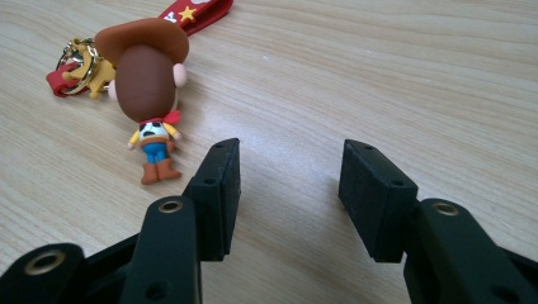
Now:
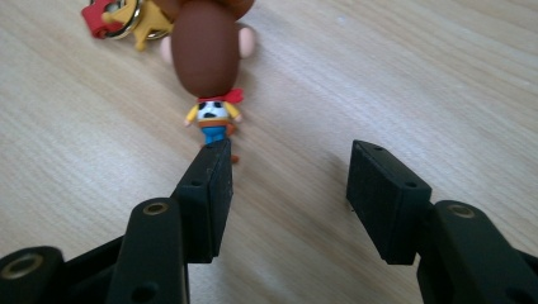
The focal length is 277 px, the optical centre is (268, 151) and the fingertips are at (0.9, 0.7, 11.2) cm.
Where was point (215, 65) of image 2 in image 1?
[150, 89]
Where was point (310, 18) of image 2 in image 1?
[239, 59]
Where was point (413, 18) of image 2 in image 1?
[323, 48]
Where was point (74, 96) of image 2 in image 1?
[31, 144]
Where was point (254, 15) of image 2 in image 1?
[194, 64]
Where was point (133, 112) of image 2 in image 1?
[85, 149]
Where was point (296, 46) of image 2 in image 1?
[229, 80]
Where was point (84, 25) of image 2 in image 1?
[49, 88]
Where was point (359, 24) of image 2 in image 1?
[281, 58]
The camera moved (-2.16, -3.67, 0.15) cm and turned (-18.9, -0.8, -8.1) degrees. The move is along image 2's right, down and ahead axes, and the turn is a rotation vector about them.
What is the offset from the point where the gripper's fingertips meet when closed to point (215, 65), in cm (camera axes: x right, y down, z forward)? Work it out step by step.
Match in image 1: (150, 89)
Lens distortion: small
With the camera's turn undone = (150, 89) rotated by (18.9, 0.8, 8.1) degrees = (155, -37)
Disparity in y = -37 - 65 = -102 px
Pixels from centre = -37 - 151 = -188 px
Depth = (focal length · move down - pixels from centre · move ahead) / disparity = (277 · (-3.67) - (-188) · 0.15) / (-102) = (-1016.59 - (-28.2)) / (-102) = -988.39 / (-102) = 9.7 cm
Right of the camera = (x - centre x) · depth / focal length = (215 - 268) · 9.7 / 277 = -1.9 cm
Down from the camera = (y - centre y) · depth / focal length = (65 - 151) · 9.7 / 277 = -3.0 cm
Offset = (right, down, depth) - fingertips = (-1.9, -3.0, 9.7) - (0.9, 0.7, 11.2) = (-2.8, -3.7, -1.5) cm
If I closed now, would that point be between the fingertips? no
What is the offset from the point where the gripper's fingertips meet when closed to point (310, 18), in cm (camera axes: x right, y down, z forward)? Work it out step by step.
Match in image 1: (239, 59)
Lens distortion: small
With the camera's turn undone = (239, 59) rotated by (18.9, 0.8, 8.1) degrees = (261, -63)
Disparity in y = -63 - 18 = -81 px
Pixels from centre = -63 - 151 = -214 px
Depth = (focal length · move down - pixels from centre · move ahead) / disparity = (277 · (-3.67) - (-214) · 0.15) / (-81) = (-1016.59 - (-32.1)) / (-81) = -984.49 / (-81) = 12.2 cm
Right of the camera = (x - centre x) · depth / focal length = (310 - 268) · 12.2 / 277 = 1.8 cm
Down from the camera = (y - centre y) · depth / focal length = (18 - 151) · 12.2 / 277 = -5.9 cm
Offset = (right, down, depth) - fingertips = (1.8, -5.9, 12.2) - (0.9, 0.7, 11.2) = (0.9, -6.6, 1.0) cm
If I closed now, would that point be between the fingertips? no
